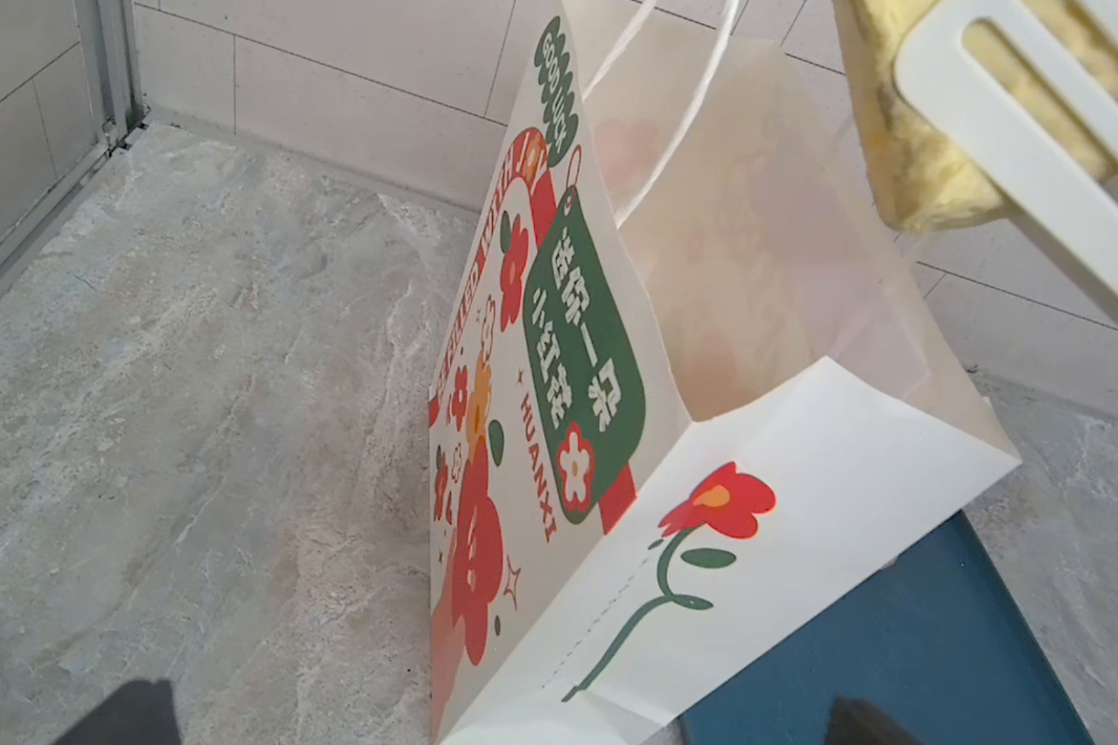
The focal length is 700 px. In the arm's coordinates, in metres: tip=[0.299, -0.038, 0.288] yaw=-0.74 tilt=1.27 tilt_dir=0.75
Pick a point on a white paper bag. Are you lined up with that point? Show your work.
White paper bag: at (672, 546)
Where the gripper would land if lowered straight down: below the picture
Error right in the picture: about 0.076 m
Error up in the picture: about 0.072 m
Picture right, in the arm's axes = (cos(yaw), sin(yaw)) = (cos(-0.74), sin(-0.74)) = (0.738, -0.674)
Picture up, in the arm's axes = (-sin(yaw), cos(yaw)) = (0.674, 0.738)
Move = error right * picture right + error up * picture up = 0.076 * (0.738, -0.674) + 0.072 * (0.674, 0.738) = (0.105, 0.002) m
Target = tip + move = (0.299, -0.038) + (0.105, 0.002) = (0.404, -0.036) m
Length of the move = sqrt(0.105^2 + 0.002^2) = 0.105 m
Lined up (within 0.02 m)? 0.105 >= 0.02, so no
